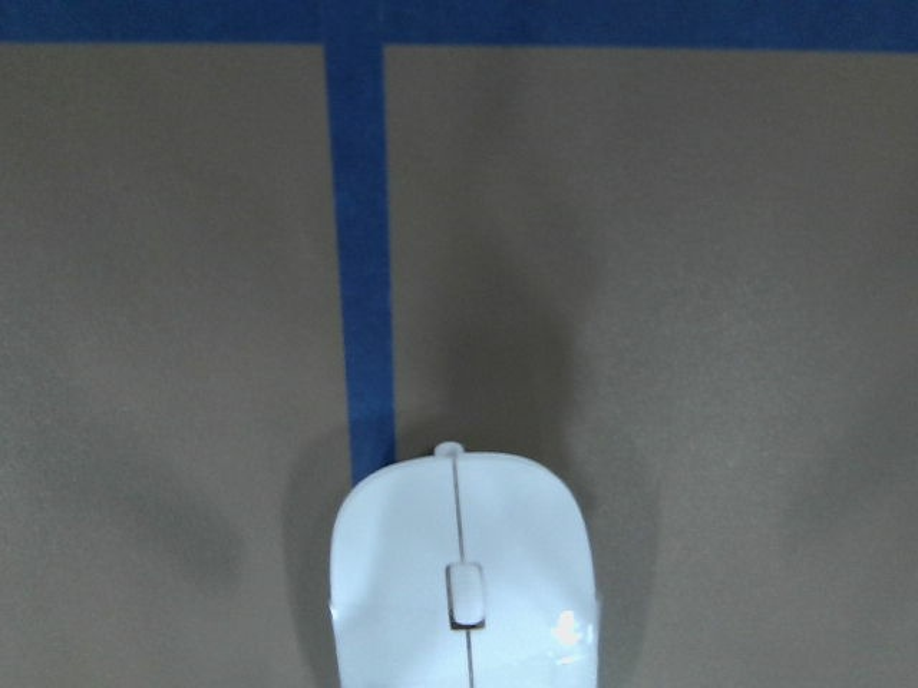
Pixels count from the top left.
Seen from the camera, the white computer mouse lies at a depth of 0.14 m.
